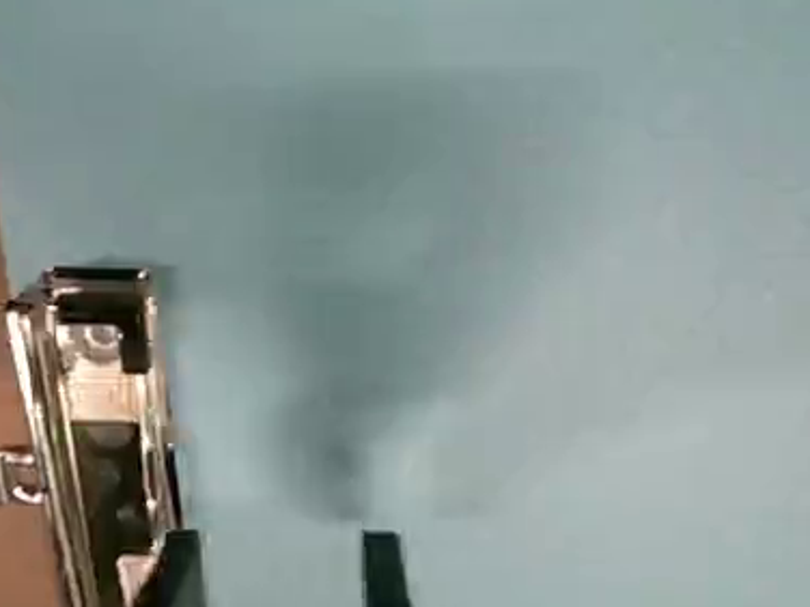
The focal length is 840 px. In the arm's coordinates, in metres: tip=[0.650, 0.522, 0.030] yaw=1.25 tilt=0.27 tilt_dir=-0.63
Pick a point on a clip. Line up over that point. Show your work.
Clip: at (82, 422)
Where the gripper would land: (299, 501)
Error right in the picture ~ -0.040 m
Error up in the picture ~ 0.023 m
Picture right, in the arm's axes = (cos(yaw), sin(yaw)) = (cos(1.25), sin(1.25)) = (0.315, 0.949)
Picture up, in the arm's axes = (-sin(yaw), cos(yaw)) = (-0.949, 0.315)
Move = error right * picture right + error up * picture up = -0.040 * (0.315, 0.949) + 0.023 * (-0.949, 0.315) = (-0.034, -0.031) m
New position = tip + move = (0.650, 0.522) + (-0.034, -0.031) = (0.616, 0.491) m
Length of the move = sqrt((-0.034)**2 + (-0.031)**2) = 0.046 m
Lined up already (within 0.02 m)? 0.046 >= 0.02, so no
